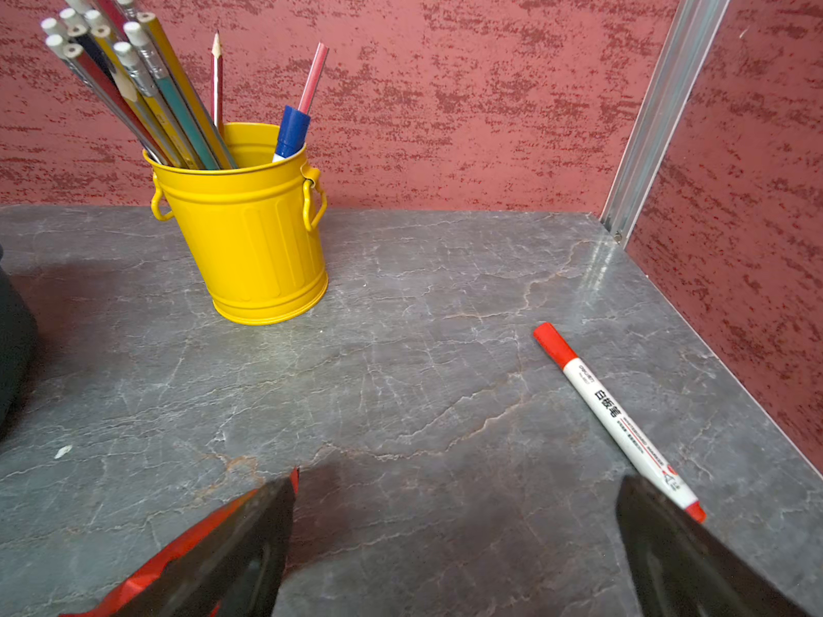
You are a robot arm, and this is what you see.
From the viewpoint of someone standing in front of the camera but facing toward the lens, on which side, right or left, does the red-capped white marker @ 630,438 sit relative to the yellow pencil cup @ 246,213?
left
If this camera image were flipped horizontally once, which side of the red-capped white marker @ 630,438 would the yellow pencil cup @ 246,213 be on: right or left?
right
